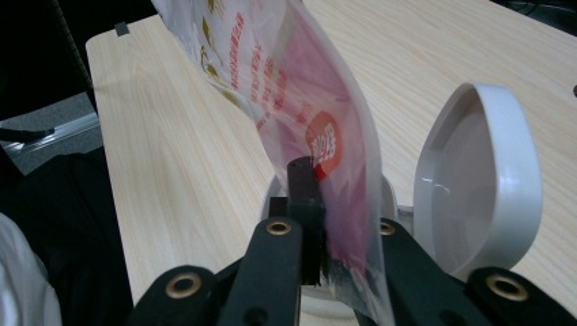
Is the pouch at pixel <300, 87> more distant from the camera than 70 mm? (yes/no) Yes.
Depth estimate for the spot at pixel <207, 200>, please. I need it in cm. Roughly 29.9 cm.
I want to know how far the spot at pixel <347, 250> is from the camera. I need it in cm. Roughly 7.4 cm.
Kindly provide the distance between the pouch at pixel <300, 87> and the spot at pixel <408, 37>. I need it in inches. Roughly 15.9 in.
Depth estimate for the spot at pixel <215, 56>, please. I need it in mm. Roughly 161 mm.
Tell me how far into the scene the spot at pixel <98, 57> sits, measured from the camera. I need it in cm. Roughly 48.5 cm.
